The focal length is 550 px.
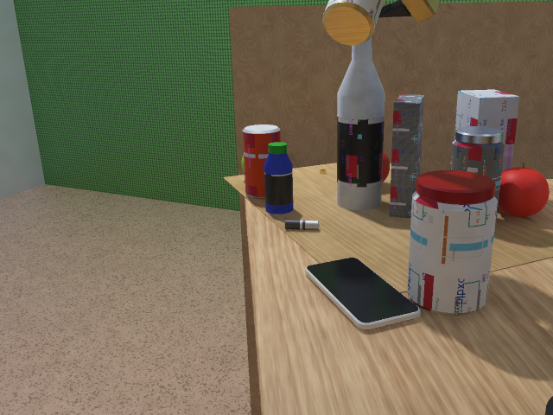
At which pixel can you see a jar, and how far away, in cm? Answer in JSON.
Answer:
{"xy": [451, 241], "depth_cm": 54.8}

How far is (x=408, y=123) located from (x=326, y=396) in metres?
0.479

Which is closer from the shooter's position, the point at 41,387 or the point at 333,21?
the point at 333,21

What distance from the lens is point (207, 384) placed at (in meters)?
1.988

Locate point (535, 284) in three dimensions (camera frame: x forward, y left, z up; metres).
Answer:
(0.640, -0.305, -0.091)

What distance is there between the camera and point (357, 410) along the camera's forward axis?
44.7cm

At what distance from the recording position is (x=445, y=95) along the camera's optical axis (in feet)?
4.364

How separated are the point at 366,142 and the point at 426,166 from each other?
56.9cm

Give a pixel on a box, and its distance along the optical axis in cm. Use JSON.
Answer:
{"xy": [405, 152], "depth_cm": 83.2}

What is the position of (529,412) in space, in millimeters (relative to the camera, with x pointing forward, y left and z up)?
(436, -203, -165)

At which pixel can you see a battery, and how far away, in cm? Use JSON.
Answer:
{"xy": [301, 225], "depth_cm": 82.2}

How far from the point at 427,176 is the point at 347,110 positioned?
0.306 m

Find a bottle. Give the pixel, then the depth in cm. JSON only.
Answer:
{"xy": [360, 133], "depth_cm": 86.3}

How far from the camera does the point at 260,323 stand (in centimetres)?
58.0

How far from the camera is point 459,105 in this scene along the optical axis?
93.0 centimetres

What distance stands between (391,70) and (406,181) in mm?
542

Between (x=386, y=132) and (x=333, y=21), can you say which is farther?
(x=386, y=132)

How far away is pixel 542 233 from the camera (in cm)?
78.8

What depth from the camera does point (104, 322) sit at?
2423 mm

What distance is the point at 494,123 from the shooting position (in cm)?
86.1
